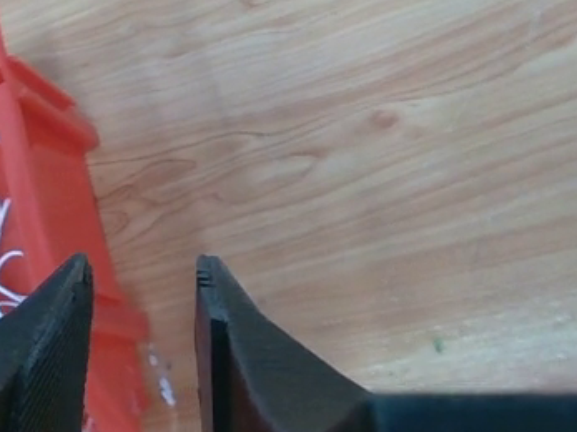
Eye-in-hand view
### Distance of the spot at pixel column 142, row 309 from the lens in meters?
approx. 0.29 metres

### how far away is the spot at pixel column 389, row 253 from the camera in this shot
(in meters)
approx. 0.28 metres

### camera to the spot at pixel column 82, row 170 distance pls
(in meters)
approx. 0.30 metres

### Give me the range from the camera to the spot at pixel column 481, row 103. (in meters)
approx. 0.29 metres

### From where this photo was taken, how far away is the spot at pixel column 451, row 63 in meters?
approx. 0.29 metres

### What distance is the spot at pixel column 539, row 185 from the camera at in meters?
approx. 0.28 metres

### camera to the spot at pixel column 135, row 225 distance pls
(in meters)
approx. 0.31 metres

### Give the 3D distance separating the spot at pixel column 451, row 63 and the spot at pixel column 389, row 253. (in meters)
approx. 0.08 metres

